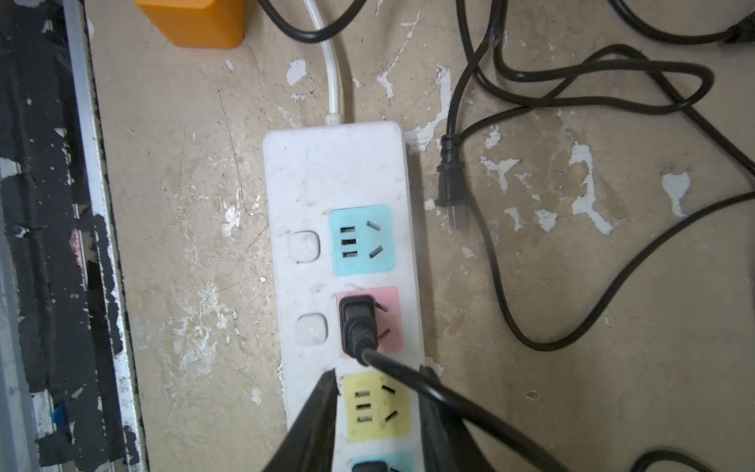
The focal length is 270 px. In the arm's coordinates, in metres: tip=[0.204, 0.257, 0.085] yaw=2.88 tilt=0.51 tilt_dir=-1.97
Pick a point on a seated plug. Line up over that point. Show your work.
Seated plug: pixel (355, 323)
Where the gripper would land: (370, 339)
Offset right in the picture: about -0.008 m
Offset up in the picture: about 0.014 m
Picture right, in the arm's axes = (cos(yaw), sin(yaw)) = (cos(2.88), sin(2.88)) = (-0.966, 0.259)
Picture up, in the arm's axes = (-sin(yaw), cos(yaw)) = (-0.259, -0.966)
Move = offset right * picture right + offset up * picture up = -0.008 * (-0.966, 0.259) + 0.014 * (-0.259, -0.966) = (0.004, -0.016) m
Goal = tip + move = (0.204, 0.257) + (0.004, -0.016) = (0.208, 0.241) m
Distance to move = sqrt(0.004^2 + (-0.016)^2) = 0.016 m
Lined up to begin with (within 0.02 m)? 0.016 < 0.02, so yes
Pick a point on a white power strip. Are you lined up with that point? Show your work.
White power strip: pixel (335, 163)
Where the gripper would land: (370, 339)
Offset right in the picture: about -0.020 m
Offset up in the picture: about 0.089 m
Picture right, in the arm's axes = (cos(yaw), sin(yaw)) = (cos(2.88), sin(2.88)) = (-0.966, 0.259)
Picture up, in the arm's axes = (-sin(yaw), cos(yaw)) = (-0.259, -0.966)
Move = offset right * picture right + offset up * picture up = -0.020 * (-0.966, 0.259) + 0.089 * (-0.259, -0.966) = (-0.004, -0.091) m
Goal = tip + move = (0.204, 0.257) + (-0.004, -0.091) = (0.200, 0.166) m
Distance to move = sqrt((-0.004)^2 + (-0.091)^2) = 0.091 m
Lined up (within 0.02 m)? 0.091 >= 0.02, so no
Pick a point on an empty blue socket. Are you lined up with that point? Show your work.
Empty blue socket: pixel (361, 239)
Where the gripper would land: (370, 339)
Offset right in the picture: about -0.005 m
Offset up in the picture: about 0.050 m
Picture right, in the arm's axes = (cos(yaw), sin(yaw)) = (cos(2.88), sin(2.88)) = (-0.966, 0.259)
Picture up, in the arm's axes = (-sin(yaw), cos(yaw)) = (-0.259, -0.966)
Move = offset right * picture right + offset up * picture up = -0.005 * (-0.966, 0.259) + 0.050 * (-0.259, -0.966) = (-0.008, -0.050) m
Goal = tip + move = (0.204, 0.257) + (-0.008, -0.050) = (0.196, 0.207) m
Distance to move = sqrt((-0.008)^2 + (-0.050)^2) = 0.051 m
Lined up (within 0.02 m)? 0.051 >= 0.02, so no
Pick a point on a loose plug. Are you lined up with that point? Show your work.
Loose plug: pixel (451, 184)
Where the gripper would land: (370, 339)
Offset right in the picture: about 0.047 m
Offset up in the picture: about 0.081 m
Picture right, in the arm's axes = (cos(yaw), sin(yaw)) = (cos(2.88), sin(2.88)) = (-0.966, 0.259)
Picture up, in the arm's axes = (-sin(yaw), cos(yaw)) = (-0.259, -0.966)
Move = offset right * picture right + offset up * picture up = 0.047 * (-0.966, 0.259) + 0.081 * (-0.259, -0.966) = (-0.066, -0.066) m
Goal = tip + move = (0.204, 0.257) + (-0.066, -0.066) = (0.138, 0.191) m
Distance to move = sqrt((-0.066)^2 + (-0.066)^2) = 0.093 m
Lined up (within 0.02 m)? 0.093 >= 0.02, so no
